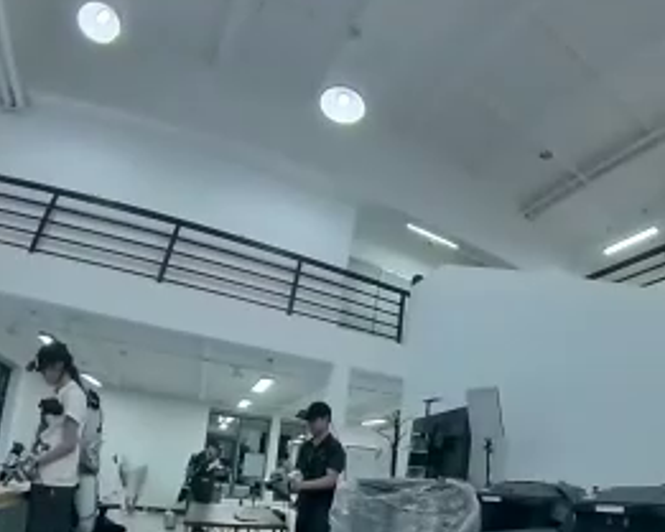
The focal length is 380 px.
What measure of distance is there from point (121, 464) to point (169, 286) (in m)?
4.64

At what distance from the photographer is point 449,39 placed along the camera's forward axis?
4.60 metres

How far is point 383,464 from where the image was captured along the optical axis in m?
5.26

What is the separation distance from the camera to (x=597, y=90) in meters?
4.45

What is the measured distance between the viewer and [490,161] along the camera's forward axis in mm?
6052

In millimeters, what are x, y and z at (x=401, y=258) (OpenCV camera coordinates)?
(1245, -167, 7237)

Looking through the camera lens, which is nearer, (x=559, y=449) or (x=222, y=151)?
(x=559, y=449)

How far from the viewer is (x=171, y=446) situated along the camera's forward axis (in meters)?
7.12

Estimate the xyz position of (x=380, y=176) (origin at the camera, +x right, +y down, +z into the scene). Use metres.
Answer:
(0.682, -1.347, 5.982)

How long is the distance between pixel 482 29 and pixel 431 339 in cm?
382.3

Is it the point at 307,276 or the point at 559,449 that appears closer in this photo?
the point at 559,449

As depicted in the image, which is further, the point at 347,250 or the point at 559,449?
the point at 347,250

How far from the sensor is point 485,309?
3.53m

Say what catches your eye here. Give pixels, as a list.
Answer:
- distant people [54, 482]

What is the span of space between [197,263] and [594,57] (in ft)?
17.66

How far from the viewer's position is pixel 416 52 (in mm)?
4874

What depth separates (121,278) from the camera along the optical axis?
13.956ft

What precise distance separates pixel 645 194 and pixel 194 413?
9391mm
